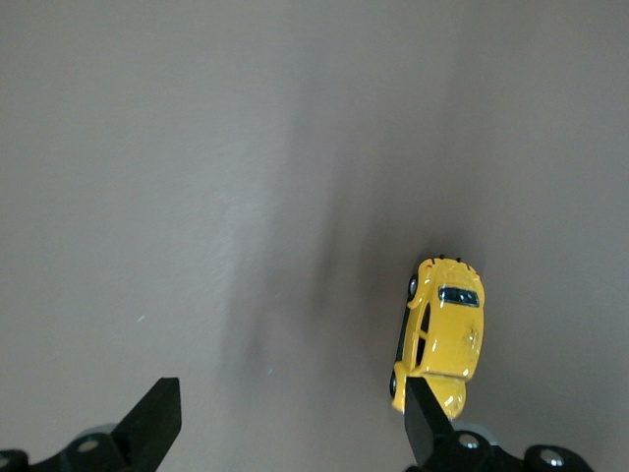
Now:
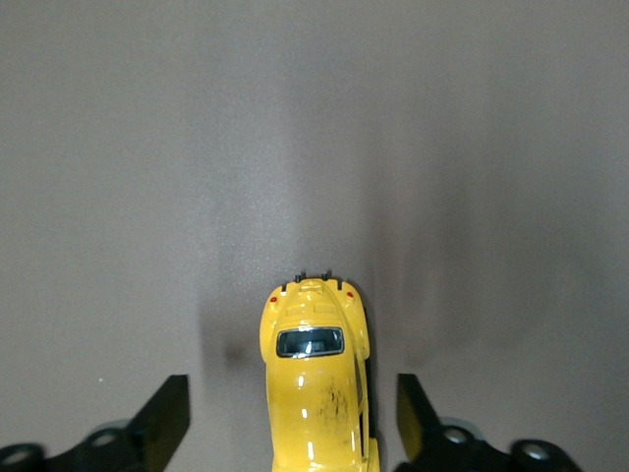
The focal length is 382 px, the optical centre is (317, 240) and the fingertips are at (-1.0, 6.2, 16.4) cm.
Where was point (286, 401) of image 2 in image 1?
[444, 328]
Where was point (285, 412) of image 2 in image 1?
[441, 334]
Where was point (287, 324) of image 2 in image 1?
[445, 282]
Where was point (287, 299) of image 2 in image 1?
[438, 267]
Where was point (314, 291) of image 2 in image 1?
[457, 266]
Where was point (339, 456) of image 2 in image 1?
[466, 367]
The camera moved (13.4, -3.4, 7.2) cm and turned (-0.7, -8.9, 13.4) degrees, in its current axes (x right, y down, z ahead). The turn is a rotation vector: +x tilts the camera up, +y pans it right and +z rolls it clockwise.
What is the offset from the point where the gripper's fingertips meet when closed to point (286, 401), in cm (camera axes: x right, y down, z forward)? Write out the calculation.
Same point in image 1: (444, 328)
Lens distortion: small
Corrected for the turn = (444, 328) rotated by (0.7, 8.9, -13.4) degrees = (531, 288)
Disparity in x = 531 - 286 = 245 px
Pixels from centre = 531 - 317 = 214 px
Depth = (focal length * move right - pixels from centre * move ahead) / disparity = (382 * 13.4 - 214 * 7.2) / 245 = (5118.8 - 1540.8) / 245 = 3578 / 245 = 14.6 cm
Right of the camera = (x - centre x) * depth / focal length = (286 - 317) * 14.6 / 382 = -1.2 cm
Down from the camera = (y - centre y) * depth / focal length = (401 - 240) * 14.6 / 382 = 6.2 cm
From the fingertips = (right, down, depth) - fingertips = (-1.2, 6.2, 14.6) - (-1.0, 6.2, 16.4) = (-0.2, 0.0, -1.8) cm
Is that point where the fingertips would close? yes
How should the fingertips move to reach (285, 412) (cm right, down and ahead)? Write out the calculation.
Same point in image 1: (441, 334)
Lens distortion: small
Corrected for the turn = (441, 334) rotated by (0.7, 8.9, -13.4) degrees = (529, 295)
Disparity in x = 529 - 285 = 244 px
Pixels from centre = 529 - 317 = 212 px
Depth = (focal length * move right - pixels from centre * move ahead) / disparity = (382 * 13.4 - 212 * 7.2) / 244 = (5118.8 - 1526.4) / 244 = 3592.4 / 244 = 14.7 cm
Right of the camera = (x - centre x) * depth / focal length = (285 - 317) * 14.7 / 382 = -1.2 cm
Down from the camera = (y - centre y) * depth / focal length = (412 - 240) * 14.7 / 382 = 6.6 cm
From the fingertips = (right, down, depth) - fingertips = (-1.2, 6.6, 14.7) - (-1.0, 6.2, 16.4) = (-0.2, 0.4, -1.7) cm
Is that point where the fingertips would close? yes
